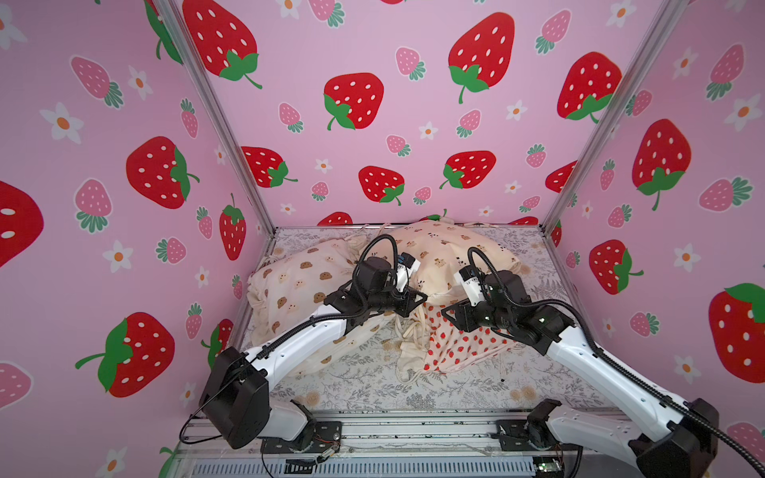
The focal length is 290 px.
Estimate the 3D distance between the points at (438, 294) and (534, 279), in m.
0.500
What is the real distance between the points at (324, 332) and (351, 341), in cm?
37.2
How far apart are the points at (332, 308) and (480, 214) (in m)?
0.884
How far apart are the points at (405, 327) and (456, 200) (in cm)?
56.9
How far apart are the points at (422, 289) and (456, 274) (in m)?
0.106
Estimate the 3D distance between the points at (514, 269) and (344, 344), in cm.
59.5
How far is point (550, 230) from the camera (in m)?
1.262
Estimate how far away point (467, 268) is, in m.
0.681
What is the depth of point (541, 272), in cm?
110.3
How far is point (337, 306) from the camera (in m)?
0.589
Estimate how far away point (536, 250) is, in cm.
117.8
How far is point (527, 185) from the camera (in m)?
1.126
